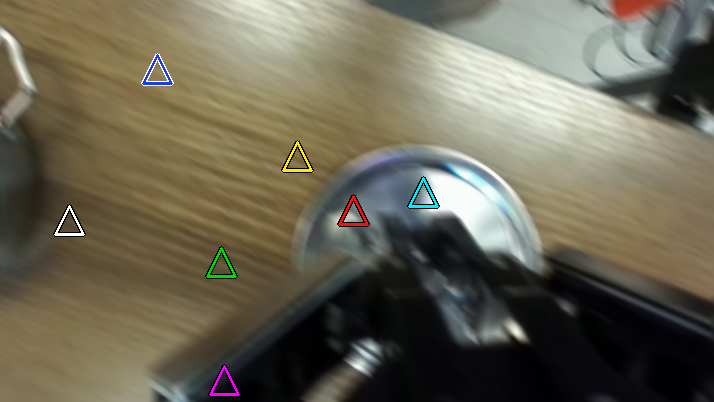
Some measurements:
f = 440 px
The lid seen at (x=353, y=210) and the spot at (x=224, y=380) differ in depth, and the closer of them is the spot at (x=224, y=380).
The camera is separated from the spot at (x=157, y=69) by 169 mm.
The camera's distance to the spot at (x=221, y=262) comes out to 179 mm.
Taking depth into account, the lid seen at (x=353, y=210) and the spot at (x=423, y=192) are 29 mm apart.
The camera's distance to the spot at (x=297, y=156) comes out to 175 mm.
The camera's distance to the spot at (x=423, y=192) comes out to 175 mm.
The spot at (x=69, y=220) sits 174 mm from the camera.
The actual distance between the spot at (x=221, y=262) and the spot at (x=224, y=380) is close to 98 mm.
